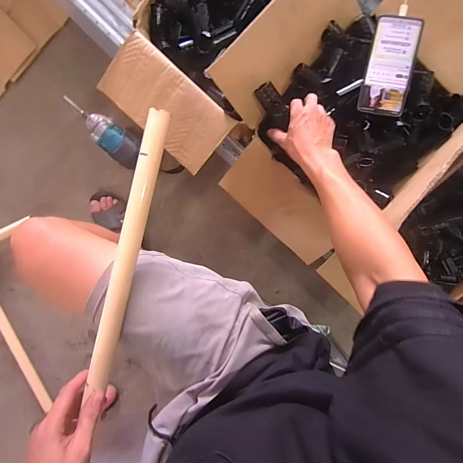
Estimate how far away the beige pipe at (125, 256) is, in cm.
41.6
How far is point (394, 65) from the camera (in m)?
0.565
